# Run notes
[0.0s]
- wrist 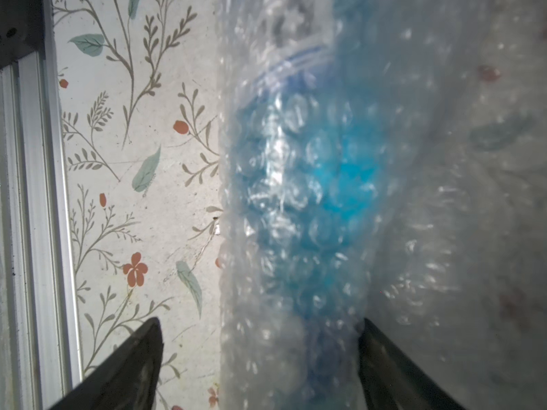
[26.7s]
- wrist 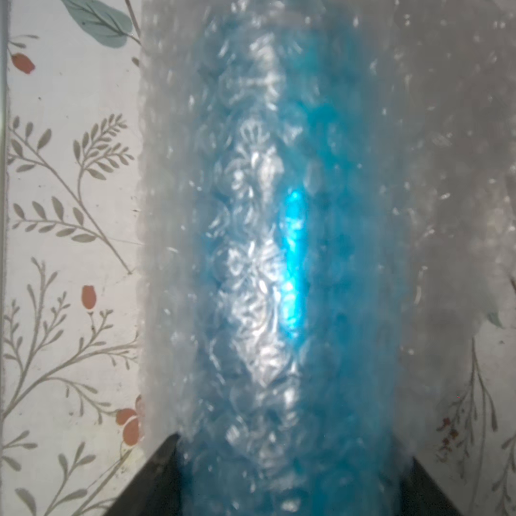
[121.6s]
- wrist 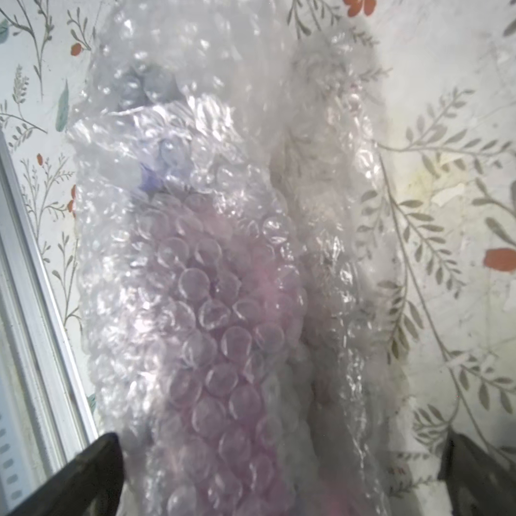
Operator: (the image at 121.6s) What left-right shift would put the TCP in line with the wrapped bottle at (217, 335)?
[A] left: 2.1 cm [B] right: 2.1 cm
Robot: A
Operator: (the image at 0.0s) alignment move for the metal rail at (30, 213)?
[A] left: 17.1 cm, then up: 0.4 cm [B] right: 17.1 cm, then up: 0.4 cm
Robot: A
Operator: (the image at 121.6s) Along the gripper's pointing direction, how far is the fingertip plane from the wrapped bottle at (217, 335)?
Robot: 1.4 cm.
